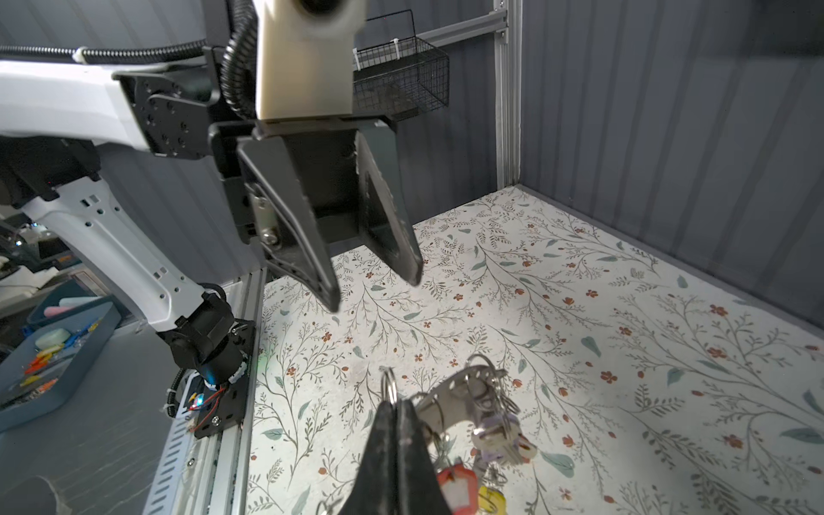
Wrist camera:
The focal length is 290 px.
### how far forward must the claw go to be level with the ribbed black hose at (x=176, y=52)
20.1 centimeters

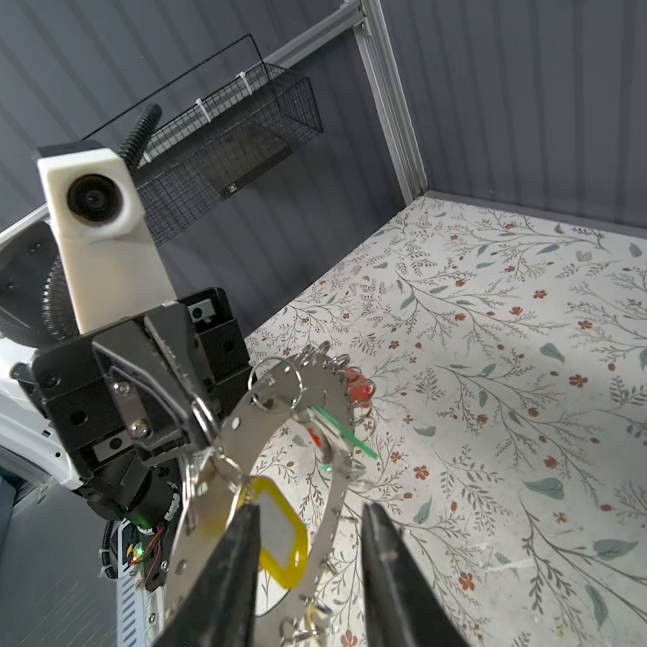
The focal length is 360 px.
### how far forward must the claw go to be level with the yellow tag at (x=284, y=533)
2.3 centimeters

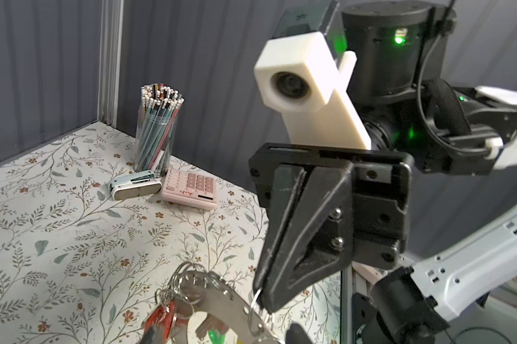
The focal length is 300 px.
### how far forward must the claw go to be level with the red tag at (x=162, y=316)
7.7 centimeters

